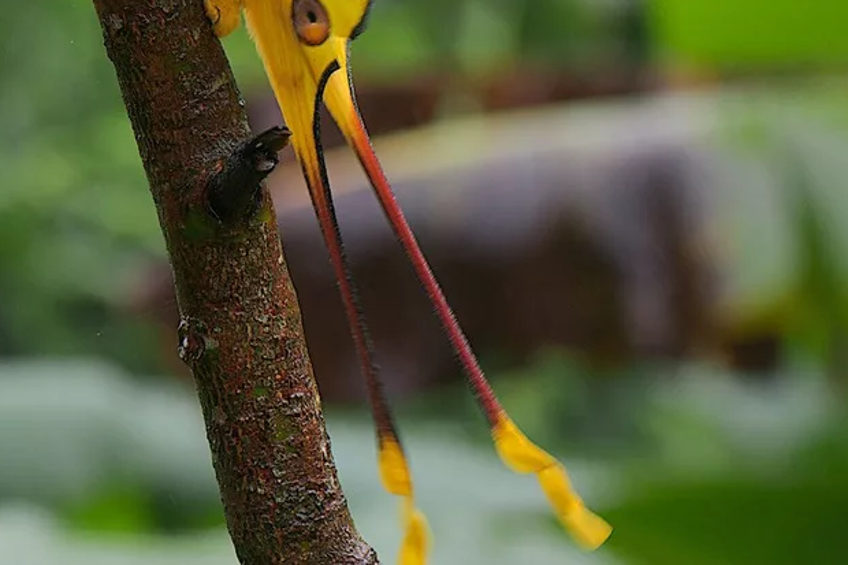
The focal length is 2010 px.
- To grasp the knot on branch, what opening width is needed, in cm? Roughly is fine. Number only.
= 1
